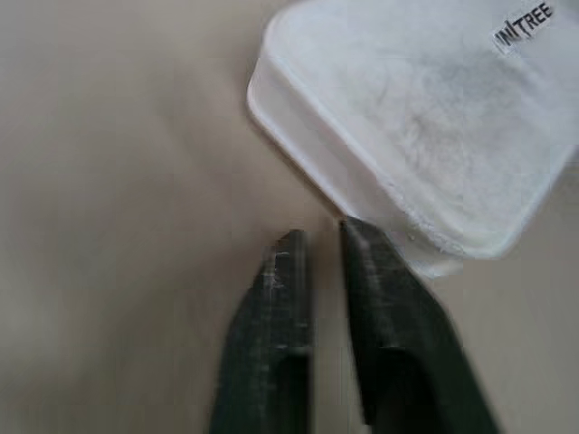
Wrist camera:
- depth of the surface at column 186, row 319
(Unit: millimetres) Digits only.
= 88
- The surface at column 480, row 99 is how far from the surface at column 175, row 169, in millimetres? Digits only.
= 94
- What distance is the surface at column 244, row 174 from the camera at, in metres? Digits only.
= 0.111
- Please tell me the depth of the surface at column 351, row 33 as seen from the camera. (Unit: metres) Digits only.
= 0.104
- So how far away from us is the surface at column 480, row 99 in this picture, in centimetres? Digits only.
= 10.7
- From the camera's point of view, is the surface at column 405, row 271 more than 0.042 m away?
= yes
